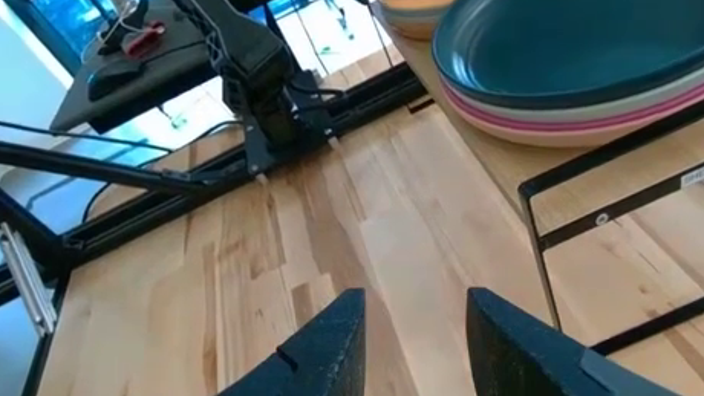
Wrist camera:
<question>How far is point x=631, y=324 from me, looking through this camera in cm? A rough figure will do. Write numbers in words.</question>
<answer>thirty-five centimetres</answer>
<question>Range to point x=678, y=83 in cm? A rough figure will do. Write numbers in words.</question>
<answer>twenty-three centimetres</answer>
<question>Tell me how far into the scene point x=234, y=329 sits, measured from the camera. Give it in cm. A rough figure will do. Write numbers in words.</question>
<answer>fifty centimetres</answer>
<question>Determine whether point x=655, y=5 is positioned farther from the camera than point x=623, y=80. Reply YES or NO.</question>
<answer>YES</answer>
